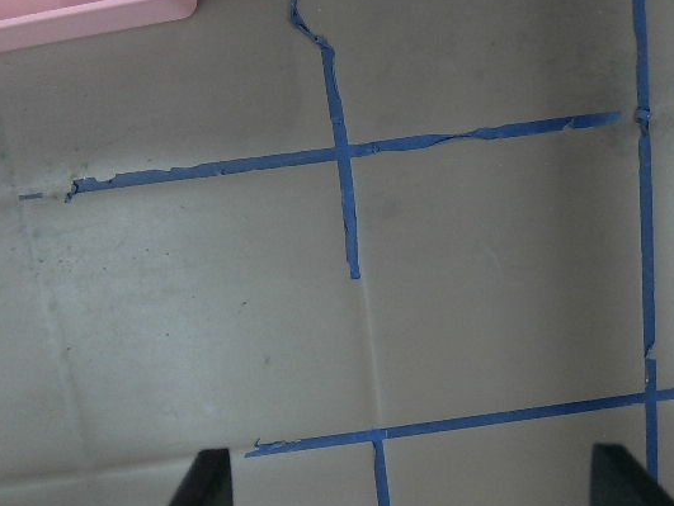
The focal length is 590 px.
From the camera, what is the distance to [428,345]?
19.23 inches

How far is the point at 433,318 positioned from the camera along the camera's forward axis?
0.484m

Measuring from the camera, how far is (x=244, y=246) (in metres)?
0.473

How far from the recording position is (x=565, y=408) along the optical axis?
0.500 metres

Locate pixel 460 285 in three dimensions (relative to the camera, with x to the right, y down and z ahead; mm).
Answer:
(101, 27, 478)

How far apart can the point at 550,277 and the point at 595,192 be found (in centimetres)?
7.8

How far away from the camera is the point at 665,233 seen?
0.468 metres

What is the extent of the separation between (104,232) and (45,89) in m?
0.115

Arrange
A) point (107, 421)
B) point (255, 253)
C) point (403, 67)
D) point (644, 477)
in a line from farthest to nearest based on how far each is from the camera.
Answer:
point (107, 421), point (255, 253), point (403, 67), point (644, 477)

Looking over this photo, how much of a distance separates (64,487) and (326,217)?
0.325 m

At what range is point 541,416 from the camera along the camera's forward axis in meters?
0.501

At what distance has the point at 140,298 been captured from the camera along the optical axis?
1.582ft

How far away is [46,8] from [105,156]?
0.369 feet

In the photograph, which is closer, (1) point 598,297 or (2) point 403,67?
(2) point 403,67

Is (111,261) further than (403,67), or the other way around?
(111,261)

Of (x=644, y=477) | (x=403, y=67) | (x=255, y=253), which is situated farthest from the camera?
(x=255, y=253)

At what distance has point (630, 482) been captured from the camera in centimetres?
12.2

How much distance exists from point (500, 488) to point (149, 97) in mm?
440

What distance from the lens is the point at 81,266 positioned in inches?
18.79

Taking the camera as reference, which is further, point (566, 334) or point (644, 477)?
point (566, 334)

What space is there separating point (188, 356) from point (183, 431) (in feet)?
0.221

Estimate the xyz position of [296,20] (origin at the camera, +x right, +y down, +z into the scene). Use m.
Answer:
(-0.030, -0.173, 0.437)

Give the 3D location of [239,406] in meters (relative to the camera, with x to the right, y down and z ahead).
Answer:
(-0.082, 0.129, 0.501)
